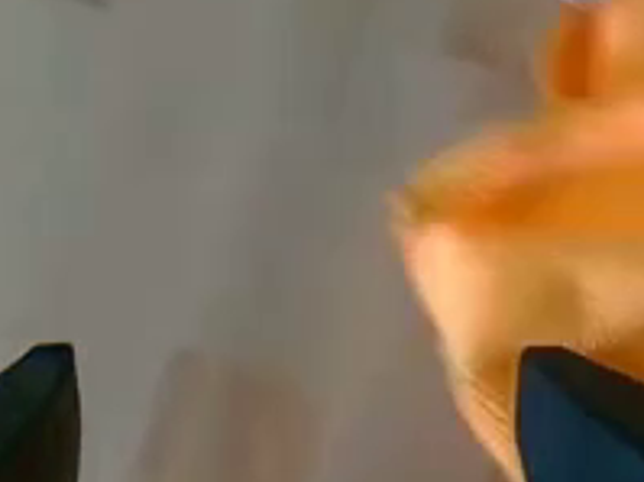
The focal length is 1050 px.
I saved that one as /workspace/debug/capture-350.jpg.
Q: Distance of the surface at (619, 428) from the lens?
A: 89 millimetres
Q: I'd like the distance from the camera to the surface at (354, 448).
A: 272 millimetres
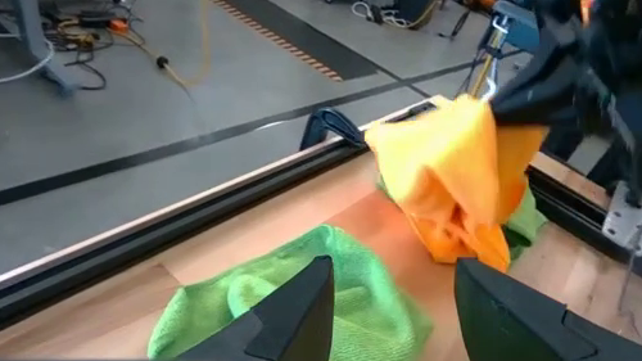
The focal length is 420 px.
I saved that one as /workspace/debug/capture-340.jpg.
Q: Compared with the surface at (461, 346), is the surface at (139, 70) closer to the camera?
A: No
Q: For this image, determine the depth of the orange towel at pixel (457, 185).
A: 305 millimetres
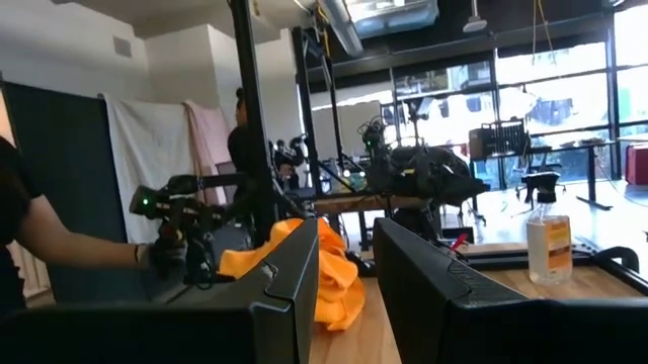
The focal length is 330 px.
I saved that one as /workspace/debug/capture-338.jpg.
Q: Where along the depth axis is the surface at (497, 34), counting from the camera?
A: 4452 millimetres
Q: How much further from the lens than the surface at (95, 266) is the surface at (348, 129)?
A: 3583 millimetres
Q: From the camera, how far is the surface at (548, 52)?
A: 4351 millimetres
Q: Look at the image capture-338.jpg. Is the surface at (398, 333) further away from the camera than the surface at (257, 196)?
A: No
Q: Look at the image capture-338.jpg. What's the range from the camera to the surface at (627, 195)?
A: 3992 millimetres
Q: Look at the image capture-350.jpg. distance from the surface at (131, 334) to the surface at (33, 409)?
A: 198 millimetres
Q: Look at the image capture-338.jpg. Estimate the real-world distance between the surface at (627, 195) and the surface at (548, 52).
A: 2063 millimetres
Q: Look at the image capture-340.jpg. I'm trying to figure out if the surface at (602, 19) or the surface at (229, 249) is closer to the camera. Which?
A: The surface at (602, 19)
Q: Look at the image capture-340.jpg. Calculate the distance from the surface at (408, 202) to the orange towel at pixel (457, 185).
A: 66 millimetres
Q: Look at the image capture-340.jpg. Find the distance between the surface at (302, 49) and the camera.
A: 3120 millimetres
